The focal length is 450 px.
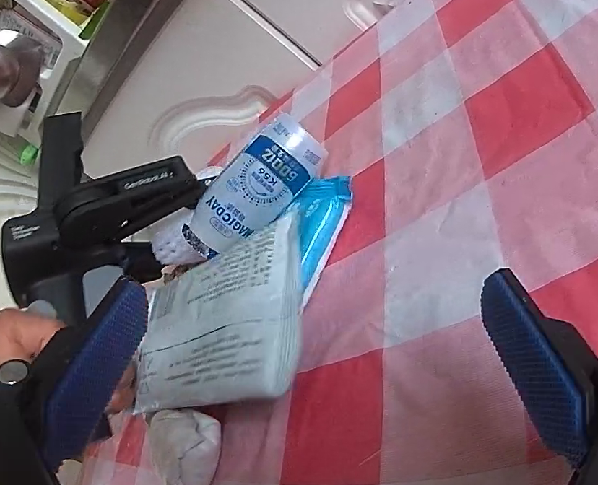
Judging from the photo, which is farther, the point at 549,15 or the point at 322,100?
the point at 322,100

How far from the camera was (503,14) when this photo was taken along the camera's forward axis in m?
0.20

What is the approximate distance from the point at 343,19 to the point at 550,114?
0.26 m

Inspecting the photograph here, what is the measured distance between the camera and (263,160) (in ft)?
0.79

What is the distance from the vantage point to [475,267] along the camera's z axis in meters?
0.15

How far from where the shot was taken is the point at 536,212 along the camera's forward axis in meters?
0.14

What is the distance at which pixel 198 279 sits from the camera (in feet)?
0.84

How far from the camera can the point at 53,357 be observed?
0.266ft

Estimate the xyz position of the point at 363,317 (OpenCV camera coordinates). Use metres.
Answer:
(0.028, 0.033, 0.191)

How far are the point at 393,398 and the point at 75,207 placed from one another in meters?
0.18

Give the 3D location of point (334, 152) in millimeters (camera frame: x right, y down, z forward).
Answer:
(23, -59, 286)

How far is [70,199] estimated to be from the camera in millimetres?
219

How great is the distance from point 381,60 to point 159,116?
0.30 meters

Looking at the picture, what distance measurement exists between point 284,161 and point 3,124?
48.4cm

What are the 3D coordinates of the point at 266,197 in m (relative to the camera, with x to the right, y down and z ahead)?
(-0.018, -0.025, 0.245)

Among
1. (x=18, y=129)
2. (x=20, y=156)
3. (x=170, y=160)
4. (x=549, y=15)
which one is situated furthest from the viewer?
(x=20, y=156)

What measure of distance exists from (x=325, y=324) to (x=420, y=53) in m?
0.18

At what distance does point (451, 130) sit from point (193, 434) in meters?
0.20

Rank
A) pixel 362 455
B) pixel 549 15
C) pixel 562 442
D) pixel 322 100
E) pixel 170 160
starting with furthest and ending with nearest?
pixel 322 100 → pixel 170 160 → pixel 549 15 → pixel 362 455 → pixel 562 442

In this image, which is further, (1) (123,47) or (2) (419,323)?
(1) (123,47)

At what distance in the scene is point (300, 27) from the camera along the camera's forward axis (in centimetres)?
37.2

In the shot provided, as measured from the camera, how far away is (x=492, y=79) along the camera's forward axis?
0.628 ft

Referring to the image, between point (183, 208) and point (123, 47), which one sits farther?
point (123, 47)
